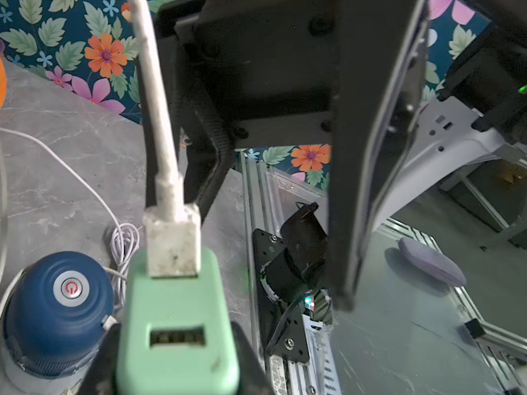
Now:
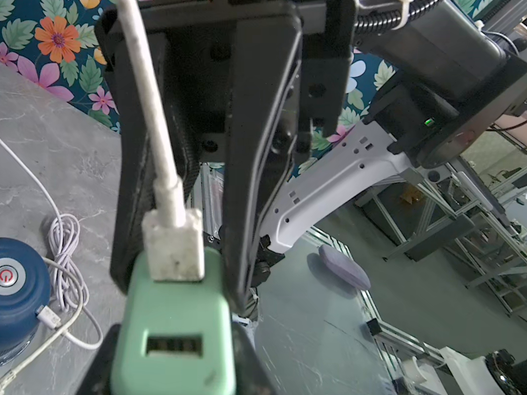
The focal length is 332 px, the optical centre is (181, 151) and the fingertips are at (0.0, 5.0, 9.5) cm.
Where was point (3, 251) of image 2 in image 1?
[67, 264]
